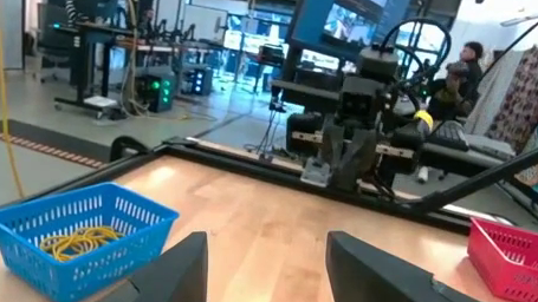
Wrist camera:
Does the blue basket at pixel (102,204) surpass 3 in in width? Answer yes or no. Yes.
